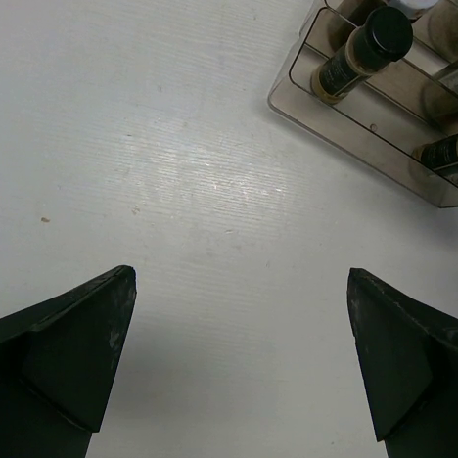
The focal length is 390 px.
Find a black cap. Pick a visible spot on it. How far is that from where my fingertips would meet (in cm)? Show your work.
Where the fingertips would meet: at (239, 276), depth ≈ 14.9 cm
Black cap: at (383, 42), depth ≈ 28.4 cm
Forward = object depth − fingertip depth = 28.4 − 14.9 = 13.5 cm
Right of the fingertips ≈ 10.2 cm
Down from the fingertips ≈ -15.8 cm
Total distance = √(forward² + right² + down²) = √(13.5² + 10.2² + (-15.8)²) = 23.2 cm
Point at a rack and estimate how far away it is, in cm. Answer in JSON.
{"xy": [379, 125], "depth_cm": 40.7}
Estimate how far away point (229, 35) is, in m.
0.368
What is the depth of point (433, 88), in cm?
36.8
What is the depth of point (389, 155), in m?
0.408
